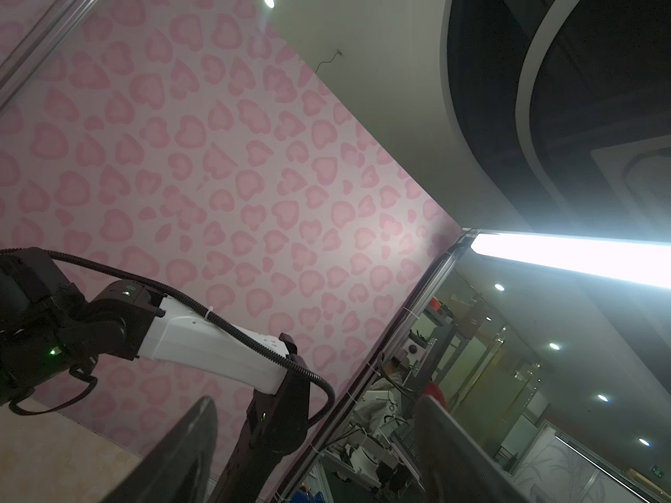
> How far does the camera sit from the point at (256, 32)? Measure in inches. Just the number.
26.0
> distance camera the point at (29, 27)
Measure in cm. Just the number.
49.2
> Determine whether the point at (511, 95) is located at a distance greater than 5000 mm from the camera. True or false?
false
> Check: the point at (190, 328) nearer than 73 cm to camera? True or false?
true
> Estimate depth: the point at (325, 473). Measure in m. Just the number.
1.195
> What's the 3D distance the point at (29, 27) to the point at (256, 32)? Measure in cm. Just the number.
43.9
